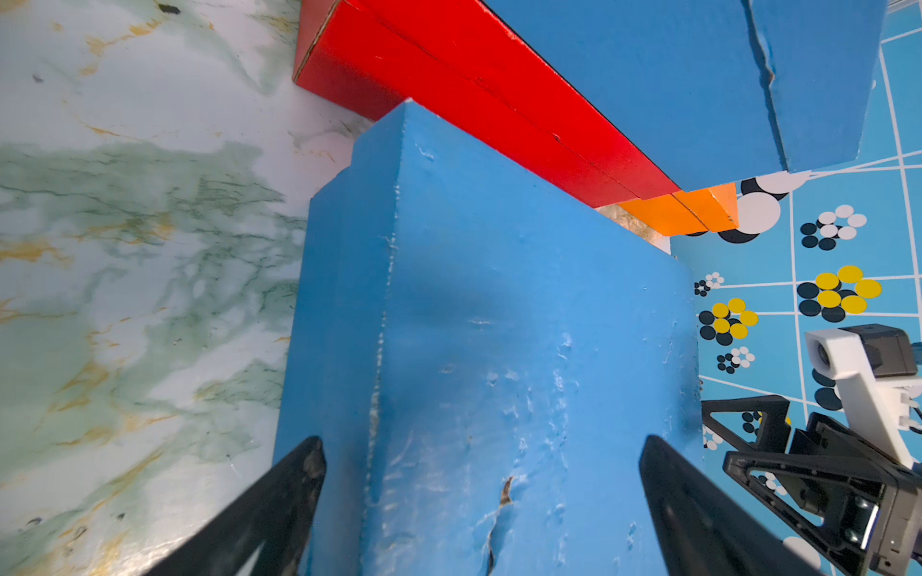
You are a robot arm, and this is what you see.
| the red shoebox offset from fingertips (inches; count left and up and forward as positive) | 2, 4, 5 |
